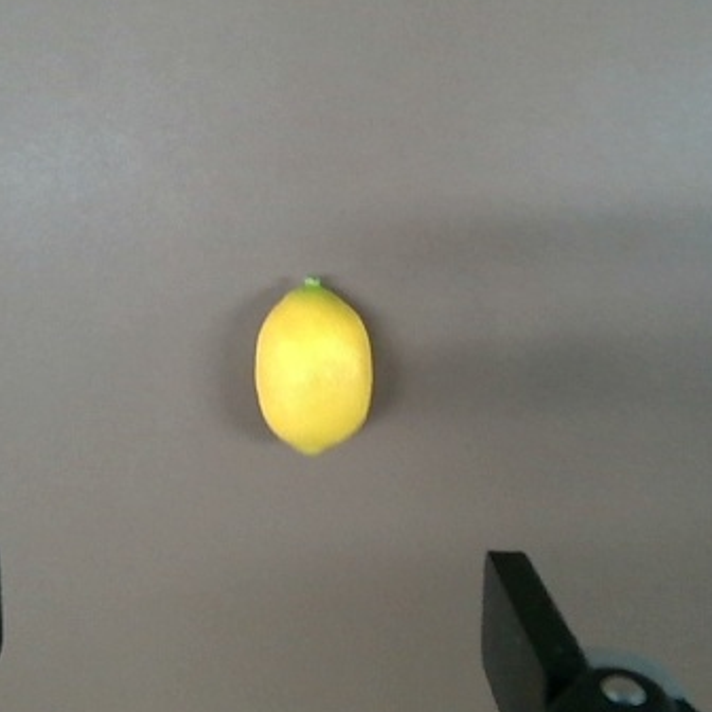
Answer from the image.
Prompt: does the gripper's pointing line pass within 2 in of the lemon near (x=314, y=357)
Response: yep

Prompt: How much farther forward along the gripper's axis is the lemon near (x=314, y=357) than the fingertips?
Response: The lemon near (x=314, y=357) is 26.2 cm ahead.

